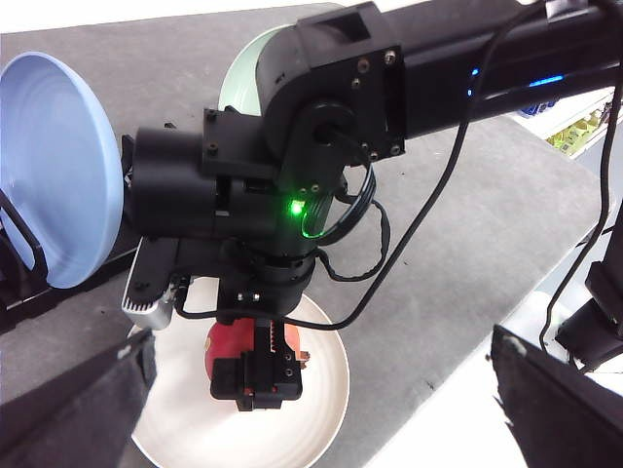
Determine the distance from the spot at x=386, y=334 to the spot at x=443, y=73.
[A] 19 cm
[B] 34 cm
[B] 34 cm
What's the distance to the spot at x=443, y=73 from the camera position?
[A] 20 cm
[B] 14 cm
[A] 20 cm
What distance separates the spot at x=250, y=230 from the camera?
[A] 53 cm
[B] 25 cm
[B] 25 cm
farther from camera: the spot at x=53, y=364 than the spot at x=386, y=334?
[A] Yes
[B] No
[B] No
